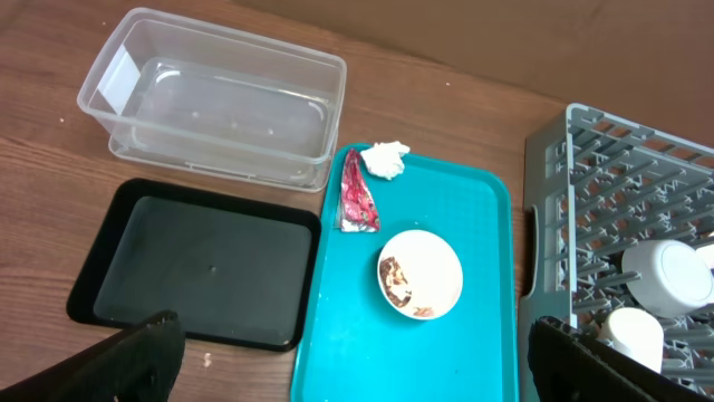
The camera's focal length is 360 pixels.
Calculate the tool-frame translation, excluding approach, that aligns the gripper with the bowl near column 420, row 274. 88 mm to the right and 247 mm down
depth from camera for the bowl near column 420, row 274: 517 mm
